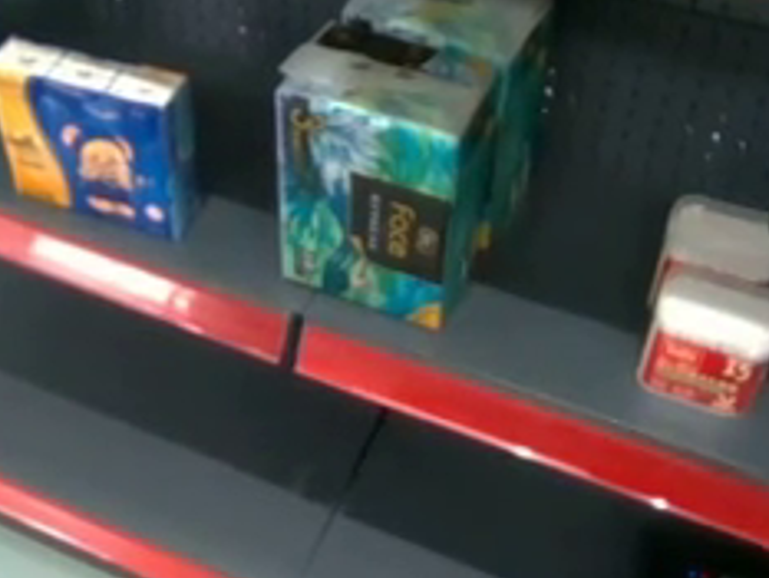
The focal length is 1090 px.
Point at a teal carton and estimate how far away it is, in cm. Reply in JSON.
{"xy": [387, 153], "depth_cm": 70.2}
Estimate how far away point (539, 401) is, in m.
0.747
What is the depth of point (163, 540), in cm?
105.2
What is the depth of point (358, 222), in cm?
75.3
